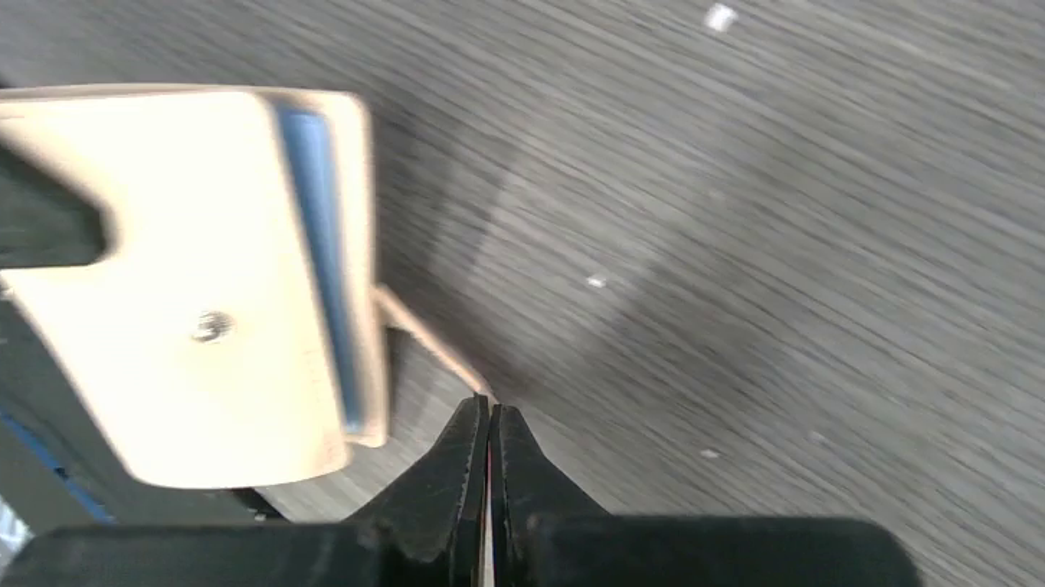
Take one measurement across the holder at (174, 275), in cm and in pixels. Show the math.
Actual size: about 10.2 cm
Edges: (133, 85), (303, 479)
Apparent size = sqrt((303 - 133)^2 + (479 - 85)^2) = 429 px
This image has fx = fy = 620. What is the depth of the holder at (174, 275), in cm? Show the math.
Distance = focal length * actual size / apparent size = 620 * 10.2 / 429 = 14.7 cm
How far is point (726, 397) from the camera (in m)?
0.144
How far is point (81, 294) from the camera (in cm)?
13.7
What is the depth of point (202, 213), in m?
0.128
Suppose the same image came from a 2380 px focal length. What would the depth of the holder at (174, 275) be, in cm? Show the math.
Distance = focal length * actual size / apparent size = 2380 * 10.2 / 429 = 56.6 cm
